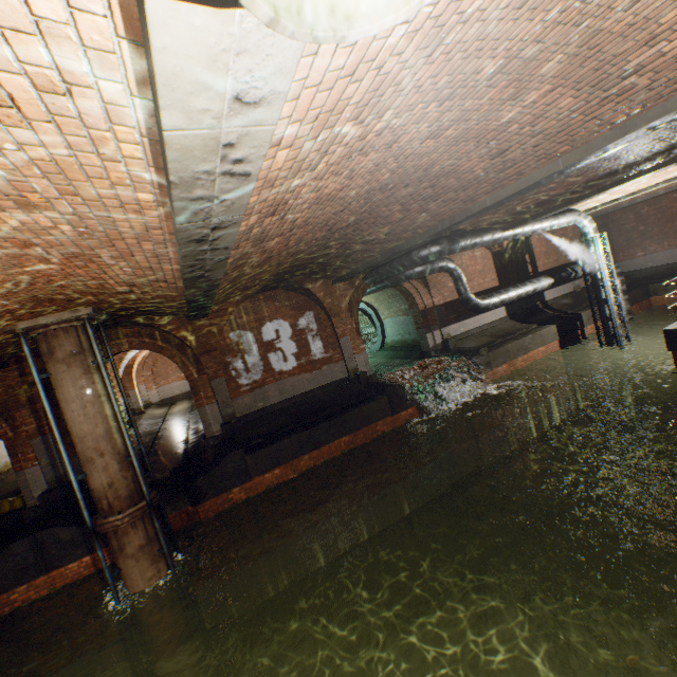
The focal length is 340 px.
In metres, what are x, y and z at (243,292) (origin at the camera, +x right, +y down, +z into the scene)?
(-2.95, -1.43, 10.55)

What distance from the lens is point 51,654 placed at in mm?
8023

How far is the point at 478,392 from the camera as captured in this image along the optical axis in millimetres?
13539

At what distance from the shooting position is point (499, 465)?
13547 mm

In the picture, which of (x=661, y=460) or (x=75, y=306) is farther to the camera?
(x=661, y=460)

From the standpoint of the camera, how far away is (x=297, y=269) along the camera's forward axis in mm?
9641

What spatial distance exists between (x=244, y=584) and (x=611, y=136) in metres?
12.6

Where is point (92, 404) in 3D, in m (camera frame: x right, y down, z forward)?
(-5.05, 1.36, 6.96)

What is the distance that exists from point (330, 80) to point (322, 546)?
11.9m

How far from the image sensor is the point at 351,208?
17.6ft

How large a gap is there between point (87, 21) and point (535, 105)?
392cm

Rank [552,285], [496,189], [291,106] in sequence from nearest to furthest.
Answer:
[291,106] → [496,189] → [552,285]

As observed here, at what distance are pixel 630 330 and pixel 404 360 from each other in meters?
11.5

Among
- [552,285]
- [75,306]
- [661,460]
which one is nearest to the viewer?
[75,306]

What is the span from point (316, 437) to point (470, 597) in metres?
6.03

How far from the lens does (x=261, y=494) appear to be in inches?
390

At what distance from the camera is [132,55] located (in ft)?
4.37

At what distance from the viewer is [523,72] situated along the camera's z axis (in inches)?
114

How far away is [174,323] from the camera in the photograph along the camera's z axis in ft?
34.0

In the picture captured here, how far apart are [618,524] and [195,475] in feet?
41.8

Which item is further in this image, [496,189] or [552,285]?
[552,285]

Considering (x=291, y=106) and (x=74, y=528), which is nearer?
(x=291, y=106)

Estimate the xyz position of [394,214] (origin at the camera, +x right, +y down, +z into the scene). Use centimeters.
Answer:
(102, -228, 621)
